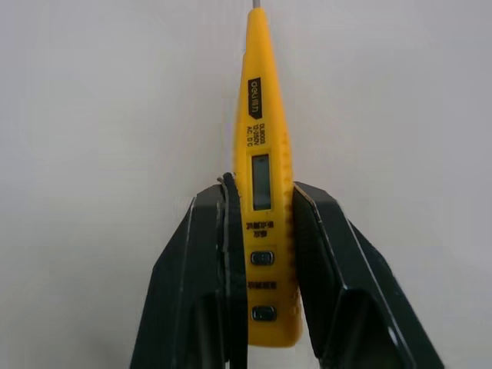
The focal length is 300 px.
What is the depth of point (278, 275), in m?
0.079
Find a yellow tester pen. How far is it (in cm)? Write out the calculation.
Position in the image: (262, 159)
Endpoints: (235, 176), (291, 172)
Apparent size = √((291 − 235)² + (176 − 172)²) = 56 px
Actual size ≈ 1.7 cm
Distance from the camera = focal length × actual size / apparent size = 300 × 1.7 / 56 = 9.1 cm
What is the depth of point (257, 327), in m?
0.079
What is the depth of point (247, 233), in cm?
8.5
